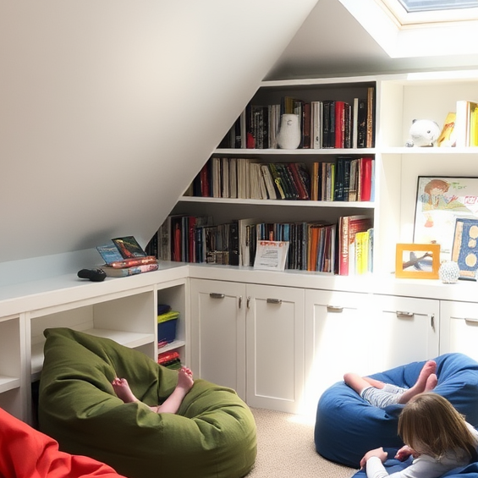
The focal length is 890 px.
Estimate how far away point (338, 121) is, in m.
5.094
